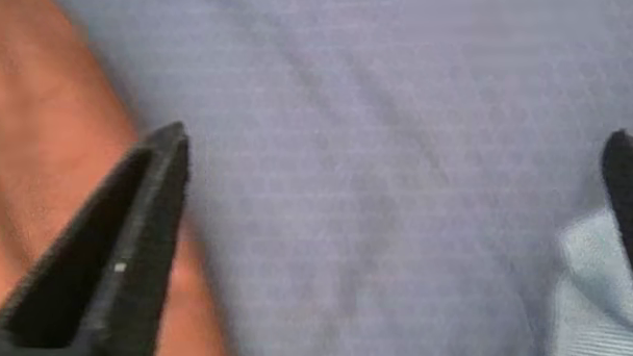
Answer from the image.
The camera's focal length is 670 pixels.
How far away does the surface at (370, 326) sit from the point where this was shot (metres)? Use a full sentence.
The camera is separated from the surface at (370, 326) by 0.202 metres.

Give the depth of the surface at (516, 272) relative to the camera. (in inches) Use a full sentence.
From the lens, the surface at (516, 272) is about 7.6 inches away.

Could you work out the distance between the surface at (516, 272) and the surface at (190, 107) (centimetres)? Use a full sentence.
The distance separating the surface at (516, 272) and the surface at (190, 107) is roughly 11.5 centimetres.

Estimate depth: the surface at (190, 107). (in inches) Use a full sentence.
From the viewpoint of this photo, the surface at (190, 107) is 8.7 inches away.

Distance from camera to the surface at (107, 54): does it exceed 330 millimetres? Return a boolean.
False

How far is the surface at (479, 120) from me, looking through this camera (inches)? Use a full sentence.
The z-distance from the camera to the surface at (479, 120) is 8.0 inches.

